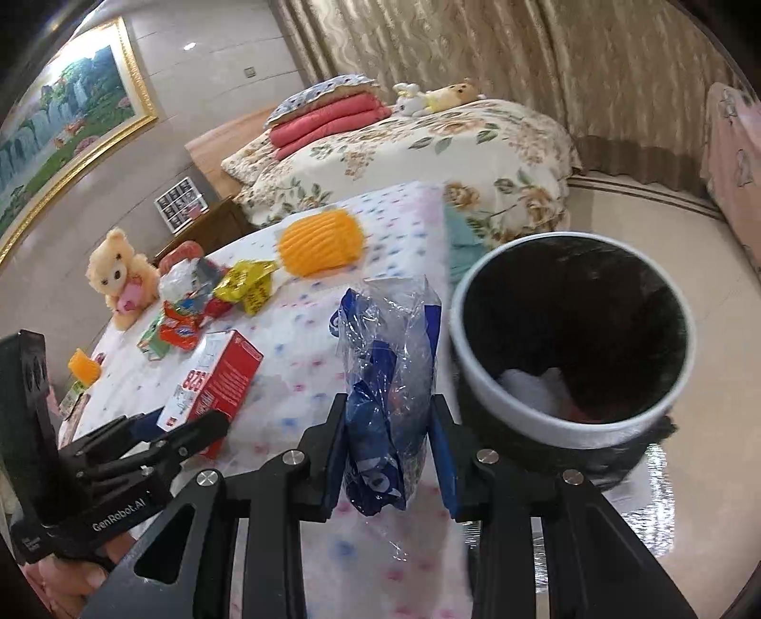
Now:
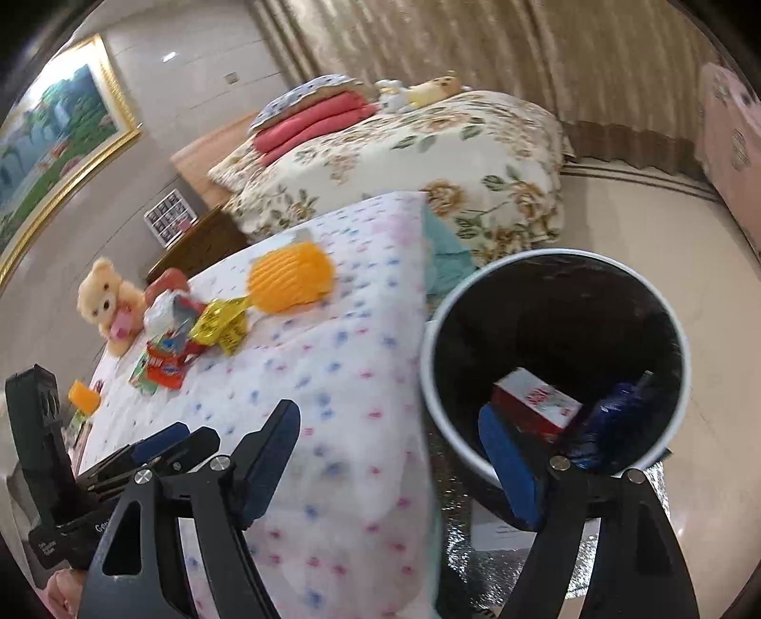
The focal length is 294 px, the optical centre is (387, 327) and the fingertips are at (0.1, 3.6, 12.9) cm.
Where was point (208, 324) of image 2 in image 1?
[233, 283]
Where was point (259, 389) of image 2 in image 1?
[286, 342]
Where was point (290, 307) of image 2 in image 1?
[318, 271]
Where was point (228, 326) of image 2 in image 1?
[254, 285]
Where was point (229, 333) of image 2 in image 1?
[254, 293]
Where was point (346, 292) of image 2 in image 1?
[377, 257]
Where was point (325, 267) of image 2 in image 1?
[357, 234]
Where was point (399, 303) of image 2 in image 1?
[428, 268]
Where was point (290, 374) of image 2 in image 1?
[321, 327]
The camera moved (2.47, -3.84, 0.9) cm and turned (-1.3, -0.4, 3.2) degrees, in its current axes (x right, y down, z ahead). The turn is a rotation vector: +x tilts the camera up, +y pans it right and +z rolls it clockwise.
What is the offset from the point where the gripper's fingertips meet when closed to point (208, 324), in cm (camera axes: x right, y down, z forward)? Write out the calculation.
In image 1: (233, 283)
Lens distortion: too large to triangulate
Depth by eye ~ 24.9 cm
Right of the camera ~ -17.5 cm
Down from the camera ~ -0.2 cm
Offset = (right, down, depth) - fingertips = (-17.5, -0.2, 24.9) - (0.1, 3.6, 12.9) = (-17.6, -3.8, 12.0) cm
Between the fingers? no
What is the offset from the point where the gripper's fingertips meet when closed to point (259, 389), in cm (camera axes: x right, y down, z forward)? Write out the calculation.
In image 1: (286, 342)
Lens distortion: too large to triangulate
Depth by eye ~ 21.9 cm
Right of the camera ~ -10.3 cm
Down from the camera ~ 5.1 cm
Offset = (right, down, depth) - fingertips = (-10.3, 5.1, 21.9) - (0.1, 3.6, 12.9) = (-10.4, 1.5, 9.0) cm
Between the fingers? no
